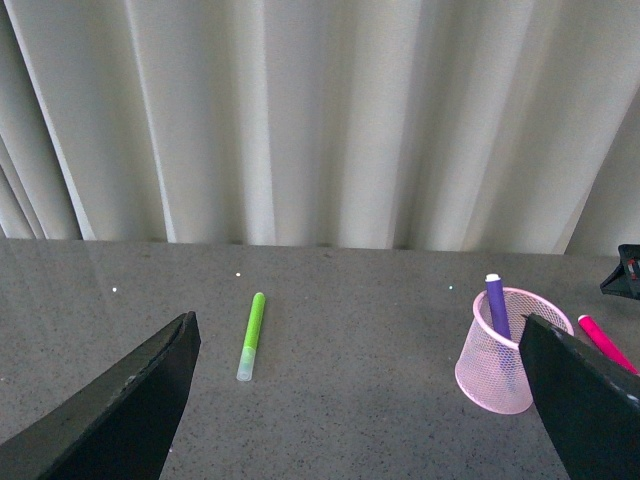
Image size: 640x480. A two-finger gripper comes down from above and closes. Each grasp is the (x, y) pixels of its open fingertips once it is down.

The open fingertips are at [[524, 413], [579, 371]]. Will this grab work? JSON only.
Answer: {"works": false, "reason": "misses"}

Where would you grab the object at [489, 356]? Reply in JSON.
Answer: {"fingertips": [[460, 323], [525, 320]]}

